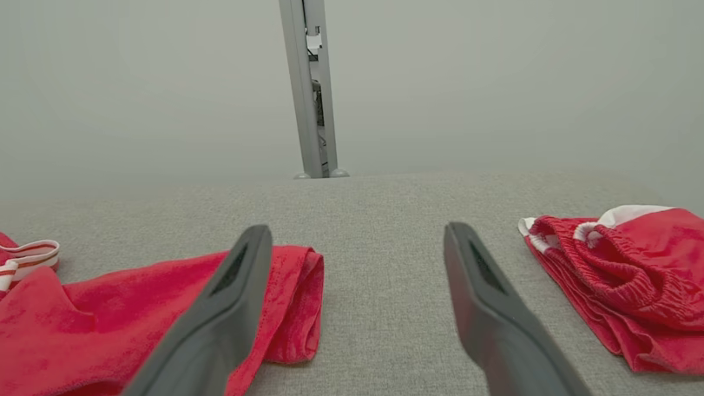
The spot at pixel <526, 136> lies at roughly 79 cm from the camera.
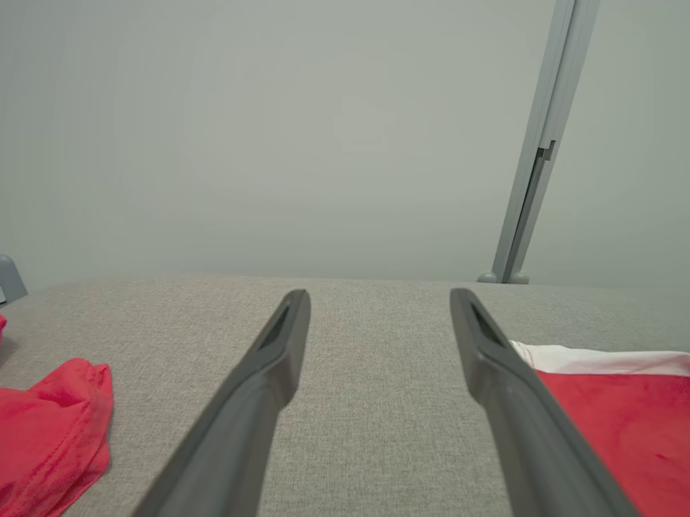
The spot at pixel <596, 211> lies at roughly 64 cm from the camera.
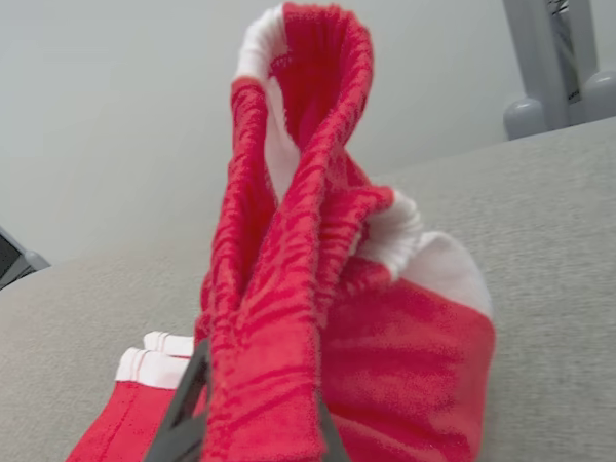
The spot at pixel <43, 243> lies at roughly 101 cm from the camera.
